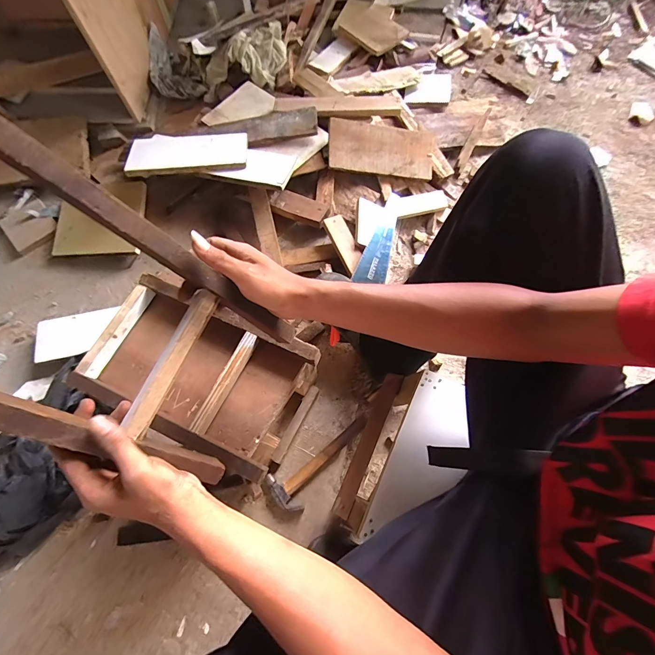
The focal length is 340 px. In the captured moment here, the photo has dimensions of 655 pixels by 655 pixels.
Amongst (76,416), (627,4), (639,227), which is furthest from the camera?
(627,4)

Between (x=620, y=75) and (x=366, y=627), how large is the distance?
1686 mm

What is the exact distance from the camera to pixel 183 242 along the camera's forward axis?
2.847 feet

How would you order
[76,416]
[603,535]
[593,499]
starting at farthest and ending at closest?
[76,416]
[593,499]
[603,535]

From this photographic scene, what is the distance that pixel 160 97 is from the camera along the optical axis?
1051 mm

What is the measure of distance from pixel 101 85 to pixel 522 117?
1.278 m

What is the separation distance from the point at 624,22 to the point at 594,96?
414 mm

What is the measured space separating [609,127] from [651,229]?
0.365 m

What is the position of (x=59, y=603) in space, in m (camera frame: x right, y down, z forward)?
(-0.493, 0.510, 0.616)

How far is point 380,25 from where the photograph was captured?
3.570ft

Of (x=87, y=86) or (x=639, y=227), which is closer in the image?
(x=639, y=227)

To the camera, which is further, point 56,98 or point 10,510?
point 56,98

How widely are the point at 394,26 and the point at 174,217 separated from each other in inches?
35.14

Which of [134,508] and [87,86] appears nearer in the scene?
[134,508]

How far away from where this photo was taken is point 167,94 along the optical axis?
1.047 meters

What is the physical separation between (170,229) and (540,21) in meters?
1.463

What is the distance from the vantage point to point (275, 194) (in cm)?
88.7

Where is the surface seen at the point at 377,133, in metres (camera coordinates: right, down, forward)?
(0.133, -0.505, 0.905)

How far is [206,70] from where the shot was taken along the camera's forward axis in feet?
3.423

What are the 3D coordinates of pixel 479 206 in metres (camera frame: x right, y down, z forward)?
(0.180, -0.143, 0.404)

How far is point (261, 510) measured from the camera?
2.157ft

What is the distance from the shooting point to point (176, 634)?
59.4 cm

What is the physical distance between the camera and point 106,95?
1052mm
